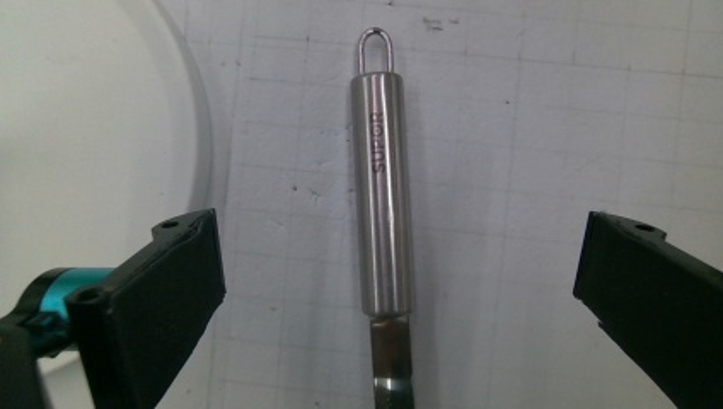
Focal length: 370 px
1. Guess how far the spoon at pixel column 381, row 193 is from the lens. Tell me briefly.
In camera coordinates, the spoon at pixel column 381, row 193 has a depth of 0.152 m.
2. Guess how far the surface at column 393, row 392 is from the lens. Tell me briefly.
In camera coordinates, the surface at column 393, row 392 has a depth of 0.151 m.
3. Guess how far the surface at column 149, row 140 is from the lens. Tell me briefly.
In camera coordinates, the surface at column 149, row 140 has a depth of 0.156 m.
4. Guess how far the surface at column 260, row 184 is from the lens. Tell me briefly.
In camera coordinates, the surface at column 260, row 184 has a depth of 0.166 m.
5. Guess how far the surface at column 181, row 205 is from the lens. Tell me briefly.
In camera coordinates, the surface at column 181, row 205 has a depth of 0.155 m.
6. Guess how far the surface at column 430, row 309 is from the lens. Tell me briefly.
In camera coordinates, the surface at column 430, row 309 has a depth of 0.165 m.
